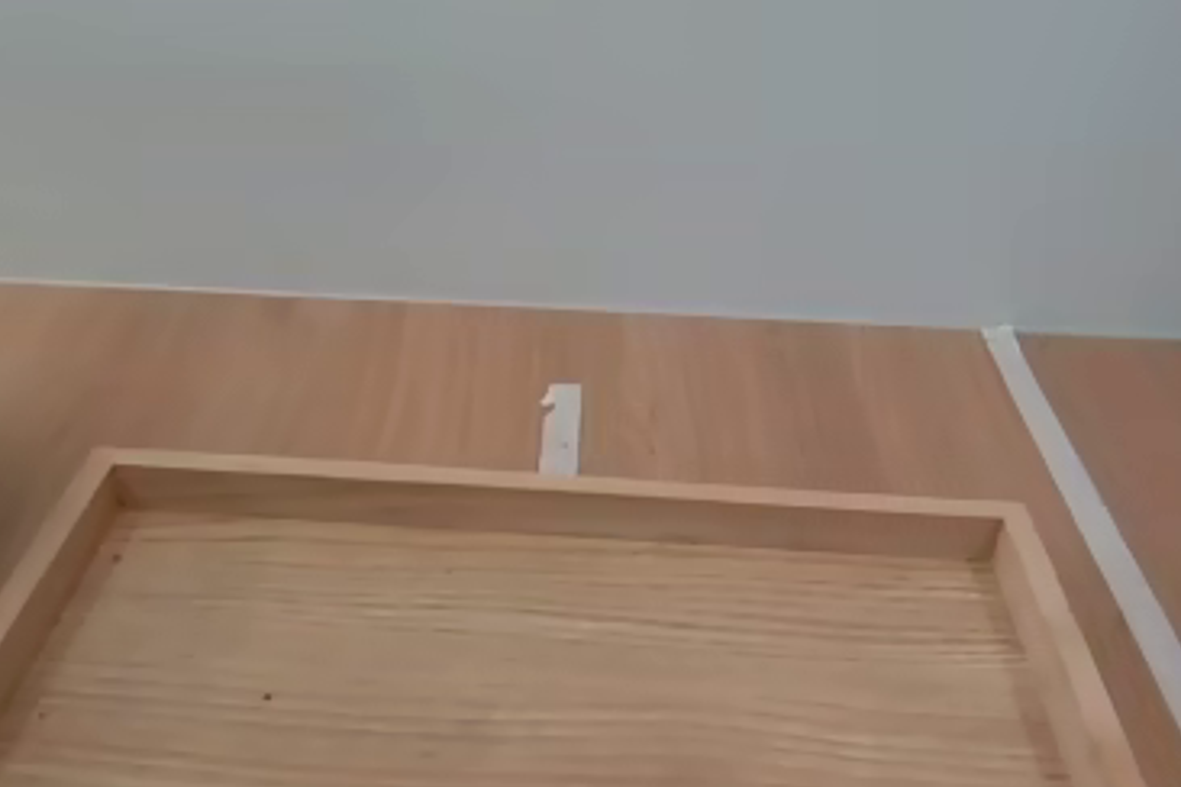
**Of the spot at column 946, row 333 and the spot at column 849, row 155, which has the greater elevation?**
spot at column 849, row 155

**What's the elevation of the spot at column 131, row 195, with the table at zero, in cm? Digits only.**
3.7

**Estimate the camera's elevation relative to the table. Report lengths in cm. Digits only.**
21.8

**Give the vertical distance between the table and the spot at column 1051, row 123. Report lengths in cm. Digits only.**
8.0

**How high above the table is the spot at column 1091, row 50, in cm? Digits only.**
10.5

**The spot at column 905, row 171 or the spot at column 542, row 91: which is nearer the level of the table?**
spot at column 905, row 171

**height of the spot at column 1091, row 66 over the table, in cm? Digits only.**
10.0

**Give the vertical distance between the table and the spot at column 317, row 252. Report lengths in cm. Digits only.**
1.8

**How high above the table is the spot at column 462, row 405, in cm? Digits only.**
0.0

